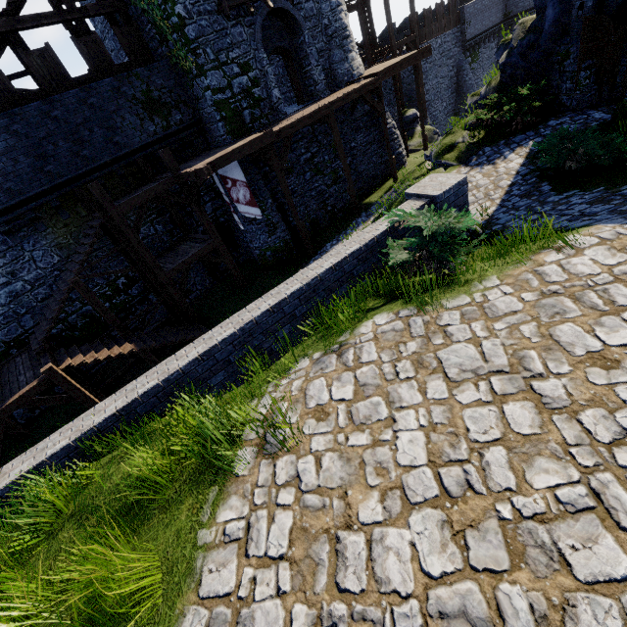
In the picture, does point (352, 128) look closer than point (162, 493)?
No

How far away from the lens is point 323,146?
18.2 m

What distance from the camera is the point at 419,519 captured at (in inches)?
97.3

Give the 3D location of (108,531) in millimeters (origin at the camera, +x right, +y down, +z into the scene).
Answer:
(-2059, 2186, 3145)

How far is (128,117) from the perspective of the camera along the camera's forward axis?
14.0 meters

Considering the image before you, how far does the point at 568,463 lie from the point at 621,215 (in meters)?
4.60

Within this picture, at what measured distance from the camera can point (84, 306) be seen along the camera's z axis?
1477cm

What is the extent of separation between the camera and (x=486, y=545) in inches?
87.4

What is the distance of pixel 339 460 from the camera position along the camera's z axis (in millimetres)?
3059

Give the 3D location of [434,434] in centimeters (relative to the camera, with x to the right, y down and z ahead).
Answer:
(113, 113, 293)

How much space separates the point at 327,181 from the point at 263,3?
8359mm

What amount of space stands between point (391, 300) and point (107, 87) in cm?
1590

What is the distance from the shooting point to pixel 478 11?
97.5 feet

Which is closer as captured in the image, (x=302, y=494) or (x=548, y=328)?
(x=302, y=494)

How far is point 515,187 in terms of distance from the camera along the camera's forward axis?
959cm

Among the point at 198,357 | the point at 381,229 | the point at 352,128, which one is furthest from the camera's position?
the point at 352,128

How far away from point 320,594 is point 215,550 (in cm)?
107

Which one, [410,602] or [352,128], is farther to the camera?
[352,128]

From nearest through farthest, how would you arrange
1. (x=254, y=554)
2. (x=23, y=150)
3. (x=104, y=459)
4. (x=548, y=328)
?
(x=254, y=554) → (x=548, y=328) → (x=104, y=459) → (x=23, y=150)

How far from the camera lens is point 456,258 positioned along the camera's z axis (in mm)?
5172

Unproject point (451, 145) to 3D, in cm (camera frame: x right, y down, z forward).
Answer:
(593, -724, 1351)

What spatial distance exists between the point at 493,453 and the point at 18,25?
19.9 meters

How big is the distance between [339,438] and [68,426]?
471 cm
